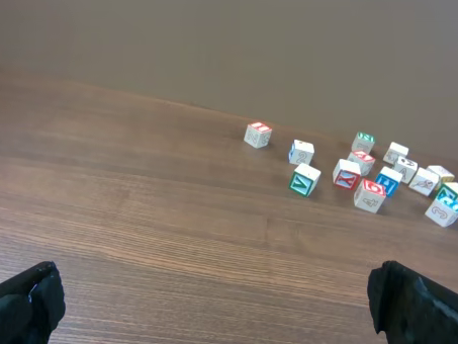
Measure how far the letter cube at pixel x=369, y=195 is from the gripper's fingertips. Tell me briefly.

Looks like 15.6 inches.

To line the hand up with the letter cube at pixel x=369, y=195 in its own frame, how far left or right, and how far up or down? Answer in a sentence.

It's 7.9 inches to the right and 6.3 inches down in the gripper's frame.

